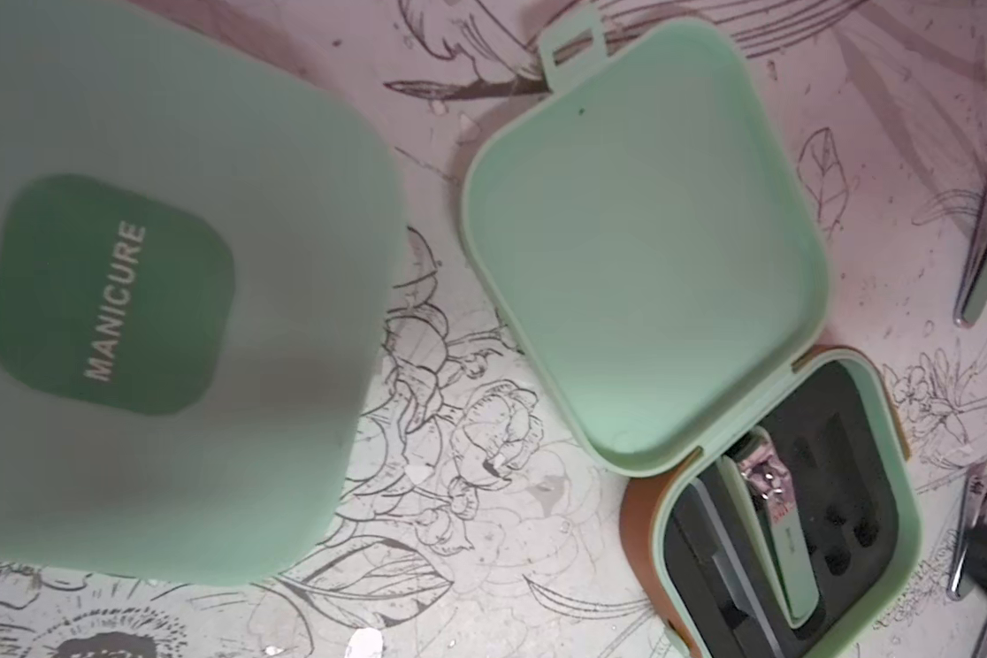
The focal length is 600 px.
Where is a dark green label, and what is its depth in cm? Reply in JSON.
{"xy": [115, 274], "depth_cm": 11.9}
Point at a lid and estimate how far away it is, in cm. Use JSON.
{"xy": [646, 252], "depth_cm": 19.1}
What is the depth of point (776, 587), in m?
0.22
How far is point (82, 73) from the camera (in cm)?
11.2
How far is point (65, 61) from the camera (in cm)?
11.0
